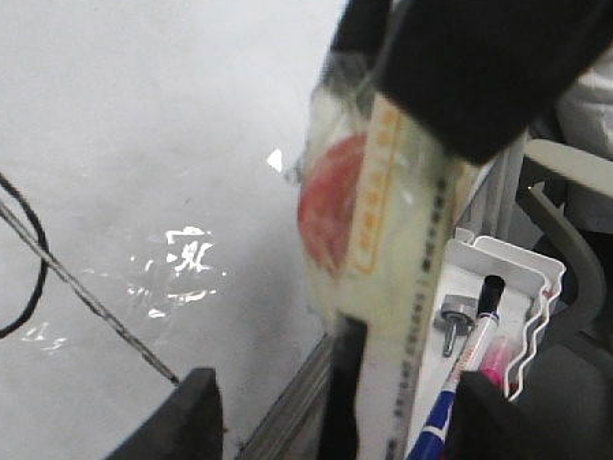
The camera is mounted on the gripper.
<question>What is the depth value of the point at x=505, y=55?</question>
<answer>Around 8.7 cm.</answer>
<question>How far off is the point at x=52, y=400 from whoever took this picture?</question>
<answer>Around 18.5 cm.</answer>
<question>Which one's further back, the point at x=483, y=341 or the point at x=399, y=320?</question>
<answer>The point at x=483, y=341.</answer>
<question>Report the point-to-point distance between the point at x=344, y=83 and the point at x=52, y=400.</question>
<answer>Around 12.5 cm.</answer>
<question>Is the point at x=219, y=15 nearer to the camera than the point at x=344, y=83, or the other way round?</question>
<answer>The point at x=344, y=83.</answer>
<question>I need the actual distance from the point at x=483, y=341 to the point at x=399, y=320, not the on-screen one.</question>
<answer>Around 37.9 cm.</answer>
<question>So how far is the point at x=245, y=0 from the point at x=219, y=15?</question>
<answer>Around 1.8 cm.</answer>
